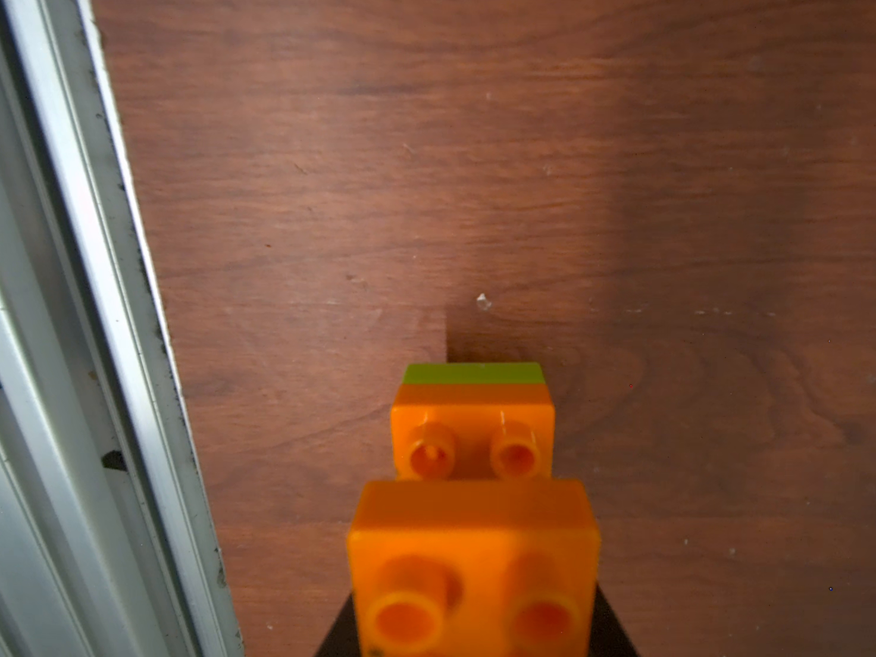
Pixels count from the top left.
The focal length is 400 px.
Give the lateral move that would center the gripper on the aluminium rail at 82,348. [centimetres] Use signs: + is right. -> -12.1
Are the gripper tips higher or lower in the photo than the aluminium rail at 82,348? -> lower
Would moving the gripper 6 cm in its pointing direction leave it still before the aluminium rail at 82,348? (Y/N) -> N
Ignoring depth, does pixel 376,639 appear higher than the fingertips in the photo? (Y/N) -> N
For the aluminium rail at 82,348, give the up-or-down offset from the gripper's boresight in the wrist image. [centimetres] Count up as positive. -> 2.9
